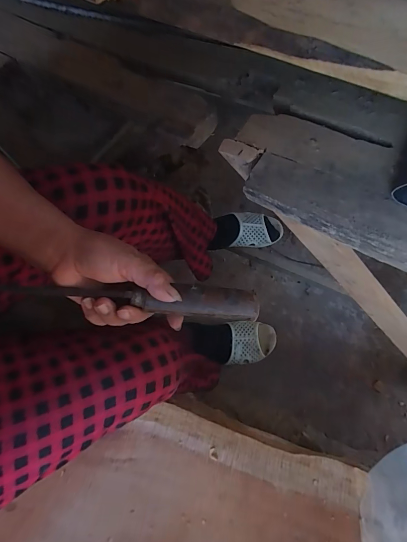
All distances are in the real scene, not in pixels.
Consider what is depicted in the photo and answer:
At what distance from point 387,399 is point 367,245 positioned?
25.92 inches

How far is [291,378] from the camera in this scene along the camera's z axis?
80.5 cm

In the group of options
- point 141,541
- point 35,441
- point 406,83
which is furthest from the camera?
point 141,541

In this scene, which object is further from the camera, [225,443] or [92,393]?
[225,443]

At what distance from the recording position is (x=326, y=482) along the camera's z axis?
18.17 inches

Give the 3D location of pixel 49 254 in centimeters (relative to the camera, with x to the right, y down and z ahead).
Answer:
(-13.5, -2.1, 30.7)

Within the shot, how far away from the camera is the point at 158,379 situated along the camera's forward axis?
16.47 inches

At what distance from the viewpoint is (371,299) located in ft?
1.41

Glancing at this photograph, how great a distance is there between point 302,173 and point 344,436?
699 millimetres

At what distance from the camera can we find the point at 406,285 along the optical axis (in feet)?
2.71

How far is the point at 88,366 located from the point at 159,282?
16.7 centimetres

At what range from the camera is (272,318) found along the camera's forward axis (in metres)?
0.87

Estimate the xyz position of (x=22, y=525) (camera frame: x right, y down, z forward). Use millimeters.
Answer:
(-196, 275, 451)

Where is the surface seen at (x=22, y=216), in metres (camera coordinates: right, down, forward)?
(-0.160, -0.056, 0.306)

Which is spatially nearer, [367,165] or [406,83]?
[406,83]

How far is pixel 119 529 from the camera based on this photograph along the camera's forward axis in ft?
1.48

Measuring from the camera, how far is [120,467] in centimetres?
46.8

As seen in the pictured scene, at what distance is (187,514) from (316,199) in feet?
1.35

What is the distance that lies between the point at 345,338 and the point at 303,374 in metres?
0.14

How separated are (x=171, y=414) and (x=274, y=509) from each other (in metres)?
0.17

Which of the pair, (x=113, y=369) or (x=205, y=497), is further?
(x=205, y=497)

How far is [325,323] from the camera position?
2.732 ft

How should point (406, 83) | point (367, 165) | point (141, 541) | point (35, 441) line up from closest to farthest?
1. point (406, 83)
2. point (367, 165)
3. point (35, 441)
4. point (141, 541)
